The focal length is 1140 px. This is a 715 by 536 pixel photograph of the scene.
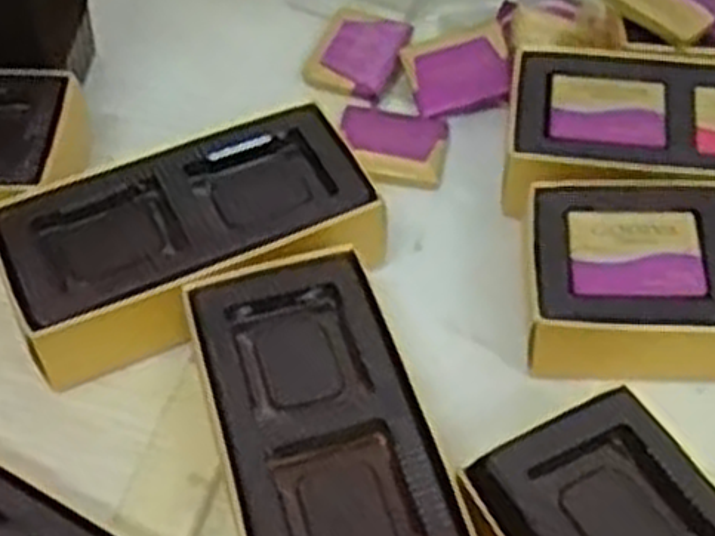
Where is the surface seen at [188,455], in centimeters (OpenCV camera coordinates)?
(-5.0, 5.6, 34.1)

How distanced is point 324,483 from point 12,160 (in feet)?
0.52

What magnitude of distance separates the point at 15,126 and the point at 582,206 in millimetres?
191

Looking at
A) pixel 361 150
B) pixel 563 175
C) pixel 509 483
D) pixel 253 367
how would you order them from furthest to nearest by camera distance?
pixel 361 150 > pixel 563 175 > pixel 253 367 > pixel 509 483

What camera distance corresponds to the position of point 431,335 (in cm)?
36.2

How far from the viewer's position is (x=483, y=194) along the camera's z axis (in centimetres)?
40.2

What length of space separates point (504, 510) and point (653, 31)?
198 millimetres

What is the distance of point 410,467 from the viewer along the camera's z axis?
30.2 cm

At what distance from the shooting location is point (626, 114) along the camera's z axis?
0.39 m

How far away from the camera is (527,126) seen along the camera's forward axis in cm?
37.8

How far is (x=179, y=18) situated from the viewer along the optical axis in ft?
1.53

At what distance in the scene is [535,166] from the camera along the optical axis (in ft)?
1.21

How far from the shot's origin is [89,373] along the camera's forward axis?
35.3 centimetres

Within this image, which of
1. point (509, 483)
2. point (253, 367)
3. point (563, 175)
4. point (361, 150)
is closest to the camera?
point (509, 483)

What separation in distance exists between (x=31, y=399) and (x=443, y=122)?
0.17 m

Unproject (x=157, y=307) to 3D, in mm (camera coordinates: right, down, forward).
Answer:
(-60, 12, 344)

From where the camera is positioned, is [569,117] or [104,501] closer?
[104,501]

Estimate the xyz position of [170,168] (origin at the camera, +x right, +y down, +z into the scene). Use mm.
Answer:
(-61, -33, 373)

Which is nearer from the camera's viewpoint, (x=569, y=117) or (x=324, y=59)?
(x=569, y=117)

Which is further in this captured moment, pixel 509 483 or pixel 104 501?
pixel 104 501

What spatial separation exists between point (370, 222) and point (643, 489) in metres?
0.12

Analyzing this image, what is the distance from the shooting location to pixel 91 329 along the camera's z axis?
33.8 cm

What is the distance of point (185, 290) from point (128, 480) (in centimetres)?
5.8
